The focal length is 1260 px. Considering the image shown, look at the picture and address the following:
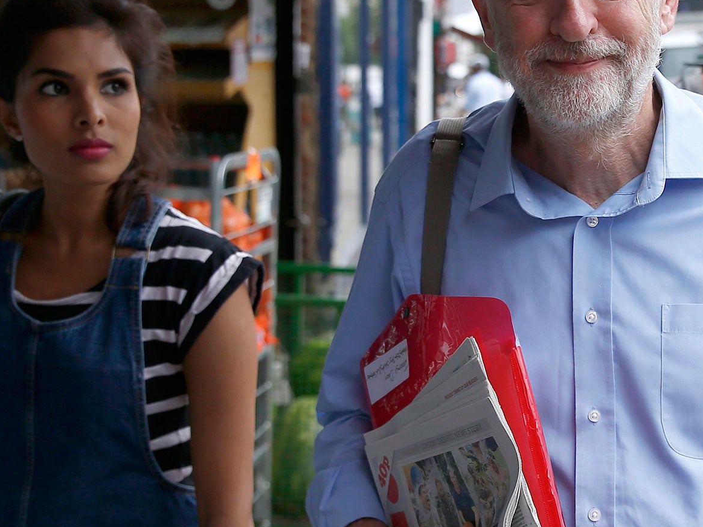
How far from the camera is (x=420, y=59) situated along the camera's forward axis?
67.8 ft

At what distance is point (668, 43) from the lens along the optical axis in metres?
21.2

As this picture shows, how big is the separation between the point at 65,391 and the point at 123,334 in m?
0.13

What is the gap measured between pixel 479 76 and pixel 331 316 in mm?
14397

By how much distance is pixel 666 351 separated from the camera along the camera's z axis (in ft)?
5.74

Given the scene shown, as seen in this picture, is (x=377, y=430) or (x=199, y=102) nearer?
(x=377, y=430)

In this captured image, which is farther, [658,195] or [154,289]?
[154,289]

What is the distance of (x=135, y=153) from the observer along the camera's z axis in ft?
7.72

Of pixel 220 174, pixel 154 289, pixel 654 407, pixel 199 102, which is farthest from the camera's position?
pixel 199 102

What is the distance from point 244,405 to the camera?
211 cm

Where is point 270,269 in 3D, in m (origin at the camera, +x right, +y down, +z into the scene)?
(-0.32, 0.02, 4.92)

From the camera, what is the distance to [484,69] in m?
21.2

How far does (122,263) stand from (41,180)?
50 centimetres

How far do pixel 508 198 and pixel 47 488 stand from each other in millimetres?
903

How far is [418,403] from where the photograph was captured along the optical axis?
1.67m

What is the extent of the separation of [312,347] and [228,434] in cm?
319

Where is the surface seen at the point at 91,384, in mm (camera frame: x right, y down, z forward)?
(-425, 198, 2074)

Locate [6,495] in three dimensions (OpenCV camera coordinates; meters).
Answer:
(-0.58, 0.39, 2.13)

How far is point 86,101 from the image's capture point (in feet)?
7.34

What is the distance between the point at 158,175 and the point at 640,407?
3.42 feet

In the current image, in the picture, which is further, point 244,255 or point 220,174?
point 220,174

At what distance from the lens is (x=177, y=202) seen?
418 cm

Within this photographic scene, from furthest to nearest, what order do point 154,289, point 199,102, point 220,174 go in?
point 199,102 > point 220,174 > point 154,289
